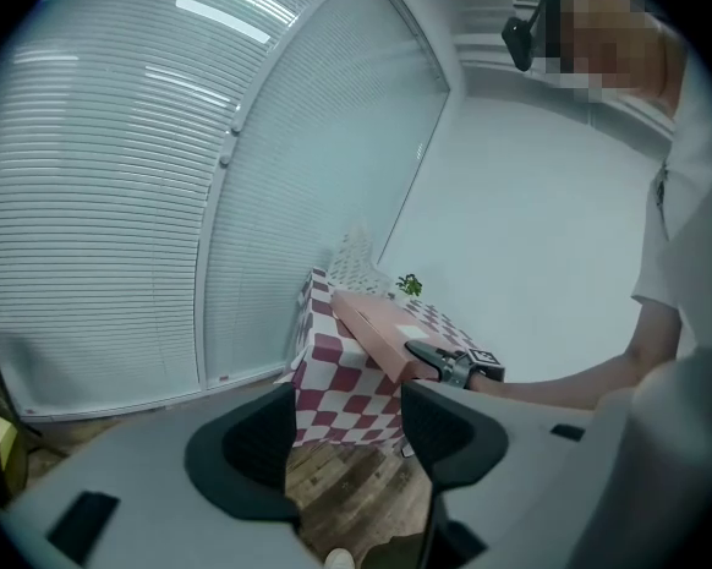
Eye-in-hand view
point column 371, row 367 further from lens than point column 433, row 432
yes

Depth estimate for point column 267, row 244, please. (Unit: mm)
718 millimetres

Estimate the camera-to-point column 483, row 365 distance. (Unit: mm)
255 millimetres

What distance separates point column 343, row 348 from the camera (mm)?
393 millimetres

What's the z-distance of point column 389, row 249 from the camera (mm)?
1331 millimetres

